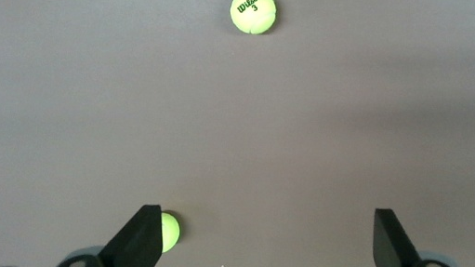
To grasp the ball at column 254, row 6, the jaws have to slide left.
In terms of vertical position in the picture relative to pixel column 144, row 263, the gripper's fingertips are further up.
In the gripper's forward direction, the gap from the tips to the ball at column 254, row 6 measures 15 in.
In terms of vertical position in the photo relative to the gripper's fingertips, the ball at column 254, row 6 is further up.
